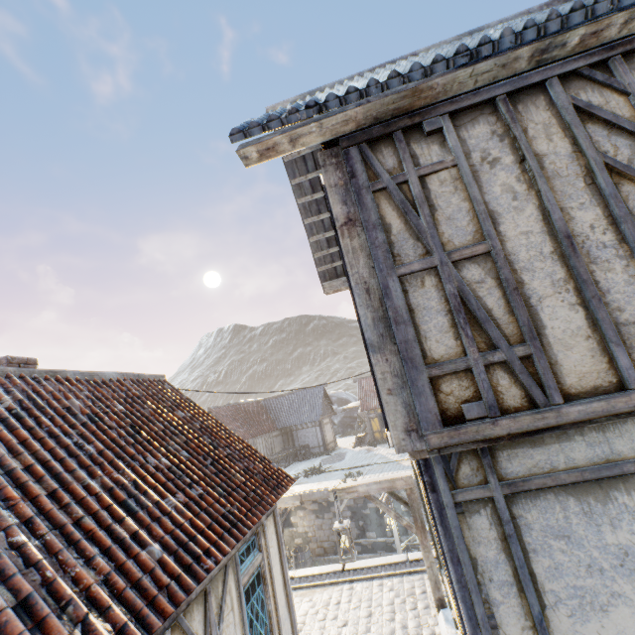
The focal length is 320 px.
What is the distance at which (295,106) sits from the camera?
2.90 m

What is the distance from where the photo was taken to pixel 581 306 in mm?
2494

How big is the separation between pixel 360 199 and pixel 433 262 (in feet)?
2.99

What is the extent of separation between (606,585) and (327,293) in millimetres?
6080

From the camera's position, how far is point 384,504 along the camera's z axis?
5570mm

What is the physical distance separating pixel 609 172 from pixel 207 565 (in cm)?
558

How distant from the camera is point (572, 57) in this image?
2885mm

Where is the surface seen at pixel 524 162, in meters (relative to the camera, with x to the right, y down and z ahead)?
(1.83, -1.38, 2.81)

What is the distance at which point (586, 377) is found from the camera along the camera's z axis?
2387mm

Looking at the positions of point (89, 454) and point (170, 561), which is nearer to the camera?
point (170, 561)

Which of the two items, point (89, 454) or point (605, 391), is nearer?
point (605, 391)

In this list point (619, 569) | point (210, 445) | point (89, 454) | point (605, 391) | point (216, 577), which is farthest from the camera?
point (210, 445)

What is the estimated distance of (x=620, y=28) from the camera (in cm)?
264

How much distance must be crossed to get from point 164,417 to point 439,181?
248 inches

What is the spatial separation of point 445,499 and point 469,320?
1644 mm

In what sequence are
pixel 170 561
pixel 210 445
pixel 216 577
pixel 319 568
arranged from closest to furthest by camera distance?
pixel 170 561
pixel 216 577
pixel 210 445
pixel 319 568

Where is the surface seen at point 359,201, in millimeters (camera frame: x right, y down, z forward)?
(402, -1101, 3023)

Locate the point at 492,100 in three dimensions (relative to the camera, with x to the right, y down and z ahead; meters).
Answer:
(1.65, -2.05, 3.00)

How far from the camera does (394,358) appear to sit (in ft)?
8.97

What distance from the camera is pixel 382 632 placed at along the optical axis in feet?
20.4

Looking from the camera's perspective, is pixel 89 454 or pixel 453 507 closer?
pixel 453 507

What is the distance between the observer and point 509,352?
2.50 meters

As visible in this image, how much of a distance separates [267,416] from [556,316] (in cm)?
3083
